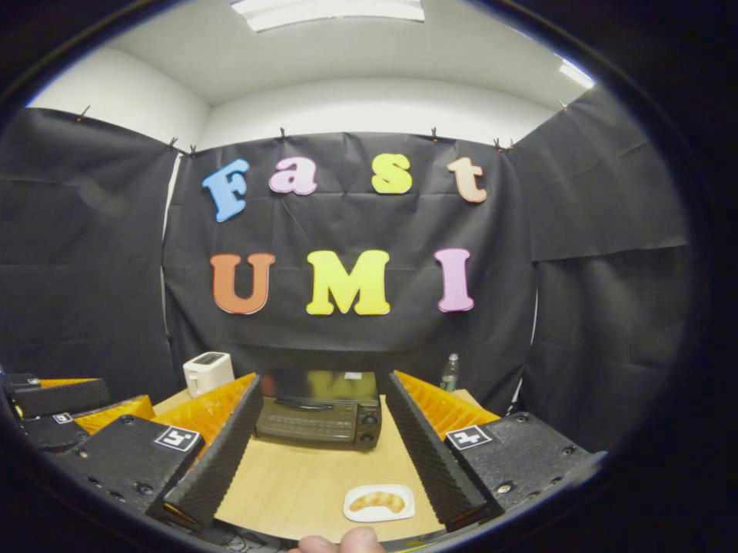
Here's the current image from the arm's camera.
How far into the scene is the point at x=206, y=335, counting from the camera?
Close to 919 mm.
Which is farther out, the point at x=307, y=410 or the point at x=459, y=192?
The point at x=459, y=192 is more distant.
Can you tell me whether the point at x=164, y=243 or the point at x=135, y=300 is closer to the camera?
The point at x=135, y=300.
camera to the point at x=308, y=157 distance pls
I'd say 1082 mm.
